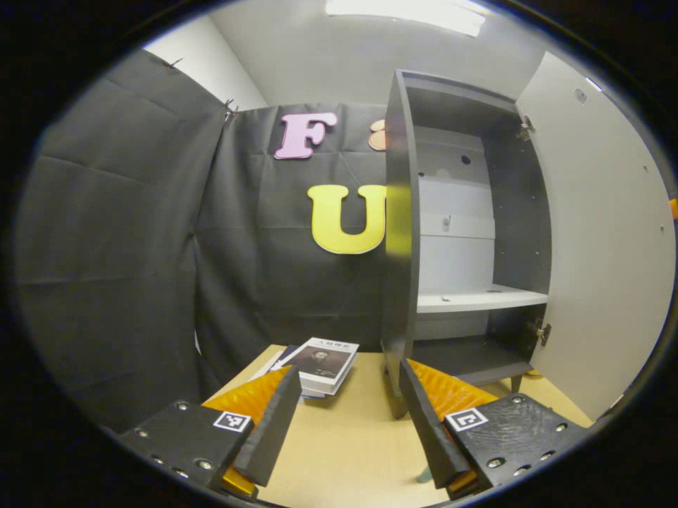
In this image, which is closer: the spot at (335,99) or the spot at (214,213)?
Options: the spot at (214,213) | the spot at (335,99)
Answer: the spot at (214,213)
In this image, which is closer: the spot at (436,269) or the spot at (205,195)?
Options: the spot at (205,195) | the spot at (436,269)
Answer: the spot at (436,269)
Need depth of the spot at (287,291) from the camera.
Options: 91.5 cm | 47.3 cm | 341.8 cm | 176.8 cm
Answer: 91.5 cm
